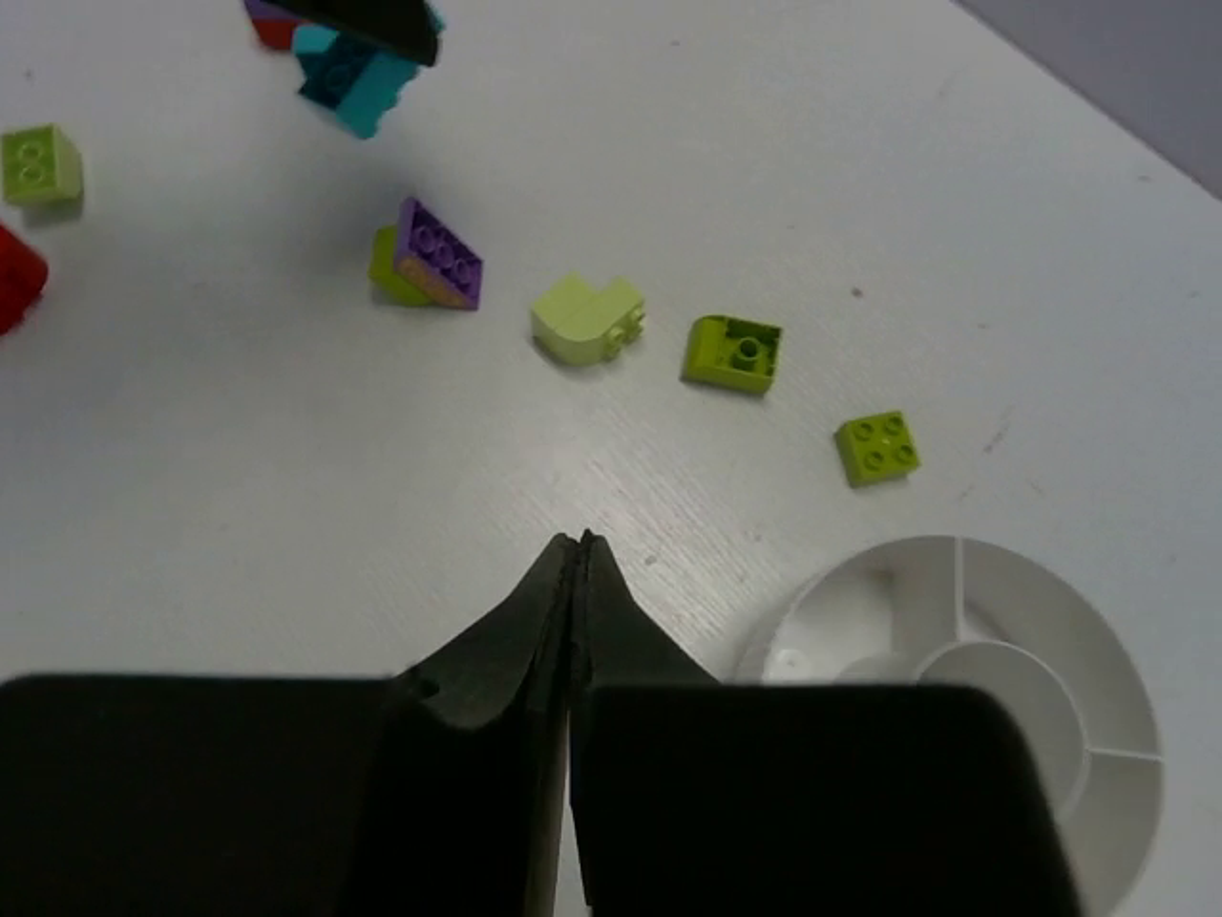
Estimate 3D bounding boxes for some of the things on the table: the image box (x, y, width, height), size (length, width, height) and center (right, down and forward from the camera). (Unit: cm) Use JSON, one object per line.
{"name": "green toy block", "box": [836, 411, 84, 76], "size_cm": [3.3, 3.3, 2.1], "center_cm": [13.7, -0.3, 38.7]}
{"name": "purple toy block", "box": [395, 199, 88, 110], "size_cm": [3.4, 3.1, 5.8], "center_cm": [-9.0, -10.4, 39.7]}
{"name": "light green toy block", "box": [531, 273, 114, 94], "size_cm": [5.7, 4.2, 3.2], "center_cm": [-1.2, -6.9, 40.0]}
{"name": "light green toy block", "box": [369, 225, 61, 81], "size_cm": [3.4, 2.2, 3.4], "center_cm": [-11.8, -10.0, 40.8]}
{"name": "green toy block", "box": [682, 315, 101, 80], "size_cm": [4.6, 3.4, 2.3], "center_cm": [6.4, -5.5, 40.1]}

